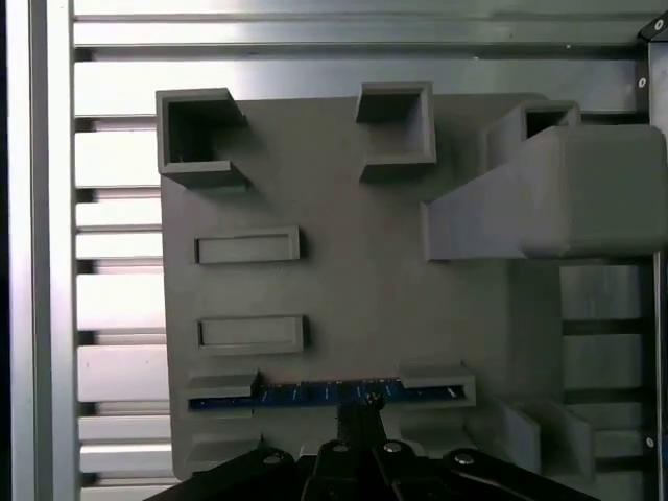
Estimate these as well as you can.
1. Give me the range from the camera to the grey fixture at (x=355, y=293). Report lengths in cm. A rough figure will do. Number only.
22
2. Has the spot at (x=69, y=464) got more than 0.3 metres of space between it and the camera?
no
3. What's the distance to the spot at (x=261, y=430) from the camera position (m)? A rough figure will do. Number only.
0.22
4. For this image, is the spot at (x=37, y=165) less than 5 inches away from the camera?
no
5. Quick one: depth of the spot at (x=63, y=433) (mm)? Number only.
228
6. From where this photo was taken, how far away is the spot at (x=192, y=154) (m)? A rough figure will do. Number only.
0.21
